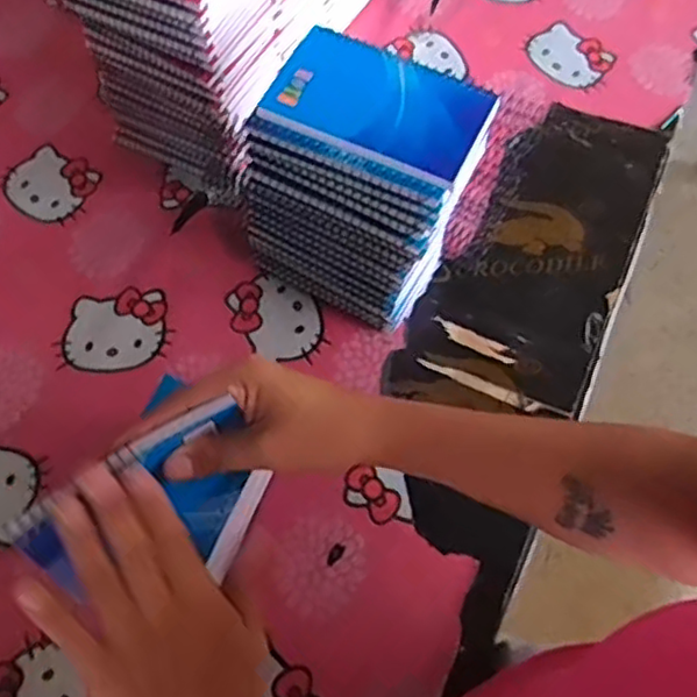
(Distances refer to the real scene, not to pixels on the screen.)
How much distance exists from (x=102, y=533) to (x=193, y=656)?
0.081m

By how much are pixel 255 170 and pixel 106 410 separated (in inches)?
8.96

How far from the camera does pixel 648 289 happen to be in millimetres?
1672

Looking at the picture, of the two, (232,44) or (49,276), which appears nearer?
(232,44)

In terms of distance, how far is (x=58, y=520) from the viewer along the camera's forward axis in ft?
1.210

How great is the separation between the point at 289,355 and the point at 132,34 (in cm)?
27.7

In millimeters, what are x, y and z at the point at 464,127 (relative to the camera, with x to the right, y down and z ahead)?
(71, -136, 451)

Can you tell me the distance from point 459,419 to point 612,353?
1.401 metres

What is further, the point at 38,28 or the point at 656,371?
the point at 656,371

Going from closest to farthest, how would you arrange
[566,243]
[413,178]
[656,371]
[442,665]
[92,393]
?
[413,178] < [442,665] < [92,393] < [566,243] < [656,371]

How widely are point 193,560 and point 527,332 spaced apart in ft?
1.121

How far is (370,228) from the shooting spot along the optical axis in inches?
18.83

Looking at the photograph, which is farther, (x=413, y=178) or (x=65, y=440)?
(x=65, y=440)

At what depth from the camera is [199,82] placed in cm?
54.2

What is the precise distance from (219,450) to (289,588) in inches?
6.13

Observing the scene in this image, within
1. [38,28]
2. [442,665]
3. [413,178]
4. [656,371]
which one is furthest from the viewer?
[656,371]

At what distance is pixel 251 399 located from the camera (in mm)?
409

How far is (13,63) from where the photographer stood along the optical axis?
71.6cm

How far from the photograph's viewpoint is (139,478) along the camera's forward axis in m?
0.387

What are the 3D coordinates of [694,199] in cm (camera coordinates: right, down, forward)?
(85.9, -37.5, 188.2)

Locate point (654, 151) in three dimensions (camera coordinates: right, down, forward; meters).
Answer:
(0.290, -0.188, 0.710)

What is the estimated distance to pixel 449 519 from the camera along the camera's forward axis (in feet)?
1.792

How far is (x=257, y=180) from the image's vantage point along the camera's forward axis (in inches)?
19.60
